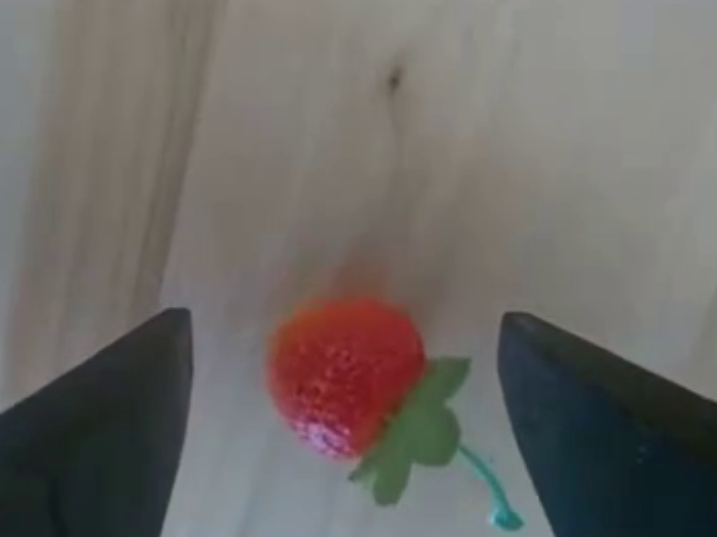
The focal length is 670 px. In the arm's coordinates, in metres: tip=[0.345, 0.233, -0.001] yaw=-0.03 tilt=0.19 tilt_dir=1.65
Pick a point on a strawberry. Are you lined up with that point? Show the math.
Strawberry: pixel (345, 372)
Spot straight below the gripper: (358, 355)
Error right in the picture ≈ -0.003 m
Error up in the picture ≈ -0.001 m
Picture right, in the arm's axes = (cos(yaw), sin(yaw)) = (cos(-0.03), sin(-0.03)) = (1.000, -0.030)
Picture up, in the arm's axes = (-sin(yaw), cos(yaw)) = (0.030, 1.000)
Move = error right × picture right + error up × picture up = -0.003 × (1.000, -0.030) + (-0.001) × (0.030, 1.000) = (-0.003, -0.001) m
New position = tip + move = (0.345, 0.233) + (-0.003, -0.001) = (0.342, 0.232) m
Distance to move = √((-0.003)² + (-0.001)²) = 0.003 m
Lined up (within 0.02 m)? 0.003 < 0.02, so yes
